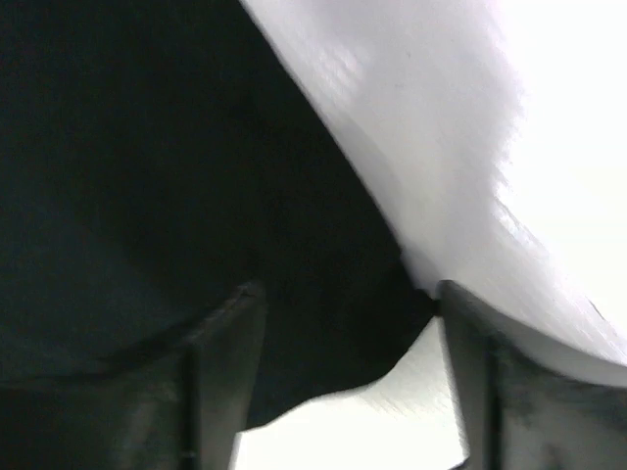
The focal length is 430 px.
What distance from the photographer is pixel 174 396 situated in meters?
0.08

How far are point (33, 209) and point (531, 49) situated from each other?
0.542 feet

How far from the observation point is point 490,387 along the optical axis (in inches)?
3.54

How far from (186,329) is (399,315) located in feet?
0.26

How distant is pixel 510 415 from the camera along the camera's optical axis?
78 mm

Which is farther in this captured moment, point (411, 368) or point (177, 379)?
point (411, 368)

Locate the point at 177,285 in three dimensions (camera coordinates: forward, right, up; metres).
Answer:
(0.157, -0.048, -0.018)

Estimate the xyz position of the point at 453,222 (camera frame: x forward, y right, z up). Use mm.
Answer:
(134, 46, 4)

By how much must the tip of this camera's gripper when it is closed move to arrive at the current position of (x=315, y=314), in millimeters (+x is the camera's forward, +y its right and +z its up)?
(6, -12, -9)

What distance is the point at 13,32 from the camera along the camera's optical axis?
0.13m

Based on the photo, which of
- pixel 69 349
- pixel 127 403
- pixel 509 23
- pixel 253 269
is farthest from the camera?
pixel 69 349

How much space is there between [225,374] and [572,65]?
4.90 inches

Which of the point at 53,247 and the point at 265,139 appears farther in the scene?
the point at 53,247

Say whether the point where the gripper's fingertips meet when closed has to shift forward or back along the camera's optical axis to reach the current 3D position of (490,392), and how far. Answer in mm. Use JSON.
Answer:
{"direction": "back", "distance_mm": 58}

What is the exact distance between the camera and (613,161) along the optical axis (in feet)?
0.39

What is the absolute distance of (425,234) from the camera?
13.7 cm

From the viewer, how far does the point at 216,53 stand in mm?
122

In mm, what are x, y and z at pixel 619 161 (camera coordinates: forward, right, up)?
(119, 92, 22)

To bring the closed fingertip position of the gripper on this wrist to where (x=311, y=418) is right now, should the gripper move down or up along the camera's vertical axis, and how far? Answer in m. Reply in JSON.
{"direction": "down", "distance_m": 0.058}

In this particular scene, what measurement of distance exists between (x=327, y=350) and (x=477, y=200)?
0.256 feet

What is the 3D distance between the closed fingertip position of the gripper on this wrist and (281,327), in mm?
31

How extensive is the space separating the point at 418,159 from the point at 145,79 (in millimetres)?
84

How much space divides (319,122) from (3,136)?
100 mm

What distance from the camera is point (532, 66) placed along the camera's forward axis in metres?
0.11

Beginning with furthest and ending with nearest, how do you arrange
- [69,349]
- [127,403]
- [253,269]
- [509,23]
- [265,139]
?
[69,349] > [253,269] > [265,139] > [509,23] > [127,403]

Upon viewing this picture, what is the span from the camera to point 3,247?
0.16 m
